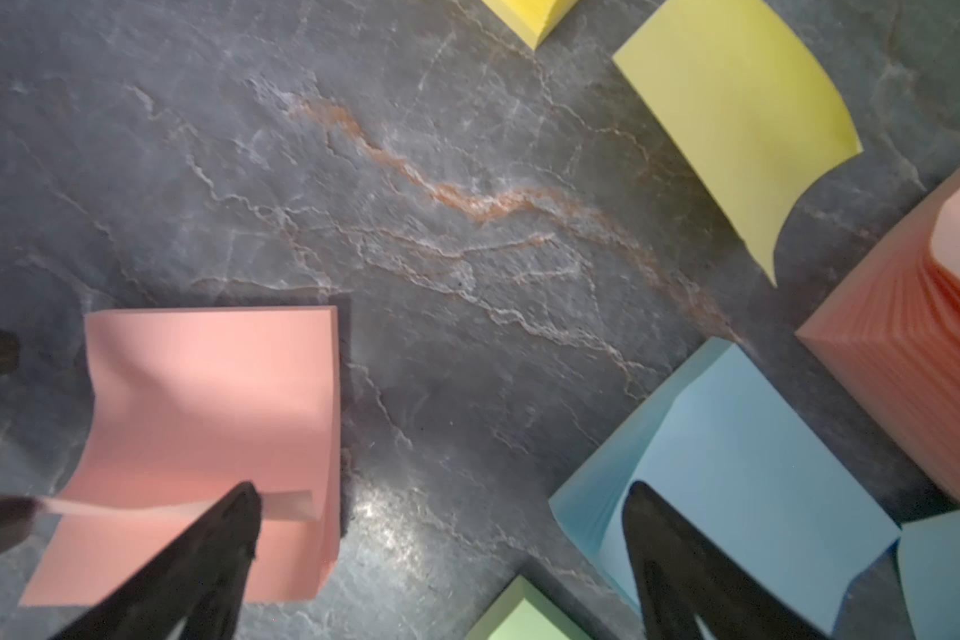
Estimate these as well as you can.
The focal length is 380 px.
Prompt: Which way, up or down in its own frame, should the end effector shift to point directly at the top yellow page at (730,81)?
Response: Up.

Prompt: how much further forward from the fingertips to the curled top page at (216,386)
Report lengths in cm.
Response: 3.4 centimeters.

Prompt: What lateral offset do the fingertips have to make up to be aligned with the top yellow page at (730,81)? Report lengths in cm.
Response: Right: 9.5 centimeters.

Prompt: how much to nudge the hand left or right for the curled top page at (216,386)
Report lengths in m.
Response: Left: 0.072 meters.

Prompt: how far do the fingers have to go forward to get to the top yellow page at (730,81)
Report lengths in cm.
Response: 7.8 centimeters.

